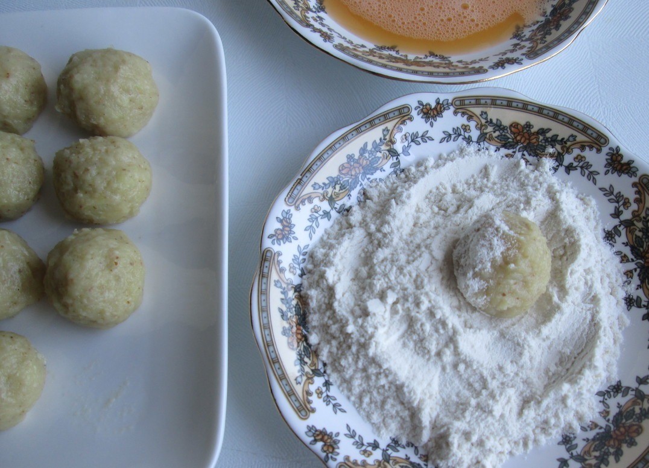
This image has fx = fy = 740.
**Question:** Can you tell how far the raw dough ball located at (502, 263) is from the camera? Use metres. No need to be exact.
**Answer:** Somewhere near 0.29 metres.

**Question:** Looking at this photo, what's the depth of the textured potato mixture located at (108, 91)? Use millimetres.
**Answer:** Its depth is about 317 millimetres.

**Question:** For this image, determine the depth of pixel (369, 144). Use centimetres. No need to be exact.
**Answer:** 32 centimetres or so.

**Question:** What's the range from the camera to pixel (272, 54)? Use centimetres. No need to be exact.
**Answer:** Approximately 37 centimetres.

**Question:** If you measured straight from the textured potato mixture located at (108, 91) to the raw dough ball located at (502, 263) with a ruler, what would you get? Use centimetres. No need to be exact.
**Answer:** About 18 centimetres, straight-line.

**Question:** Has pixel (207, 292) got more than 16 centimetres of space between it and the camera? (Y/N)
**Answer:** Y.

